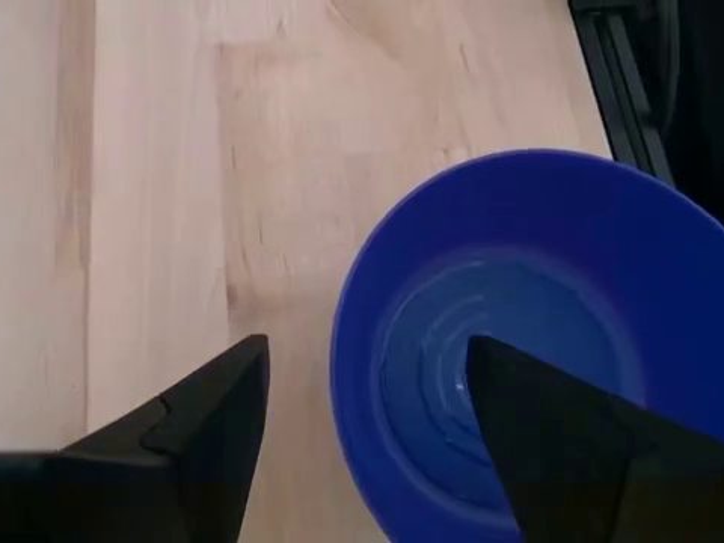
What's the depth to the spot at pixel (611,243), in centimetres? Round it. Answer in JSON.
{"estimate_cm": 15}
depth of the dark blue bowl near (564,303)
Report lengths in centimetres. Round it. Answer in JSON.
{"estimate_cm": 17}
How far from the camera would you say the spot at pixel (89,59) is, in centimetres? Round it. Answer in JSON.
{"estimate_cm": 19}
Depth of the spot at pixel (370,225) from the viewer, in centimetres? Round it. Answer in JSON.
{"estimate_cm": 19}
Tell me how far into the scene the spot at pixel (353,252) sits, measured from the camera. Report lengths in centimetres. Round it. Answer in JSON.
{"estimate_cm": 18}
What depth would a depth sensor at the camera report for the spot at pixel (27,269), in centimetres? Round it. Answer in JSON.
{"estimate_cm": 16}
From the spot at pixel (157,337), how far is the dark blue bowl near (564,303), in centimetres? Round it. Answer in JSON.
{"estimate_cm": 14}
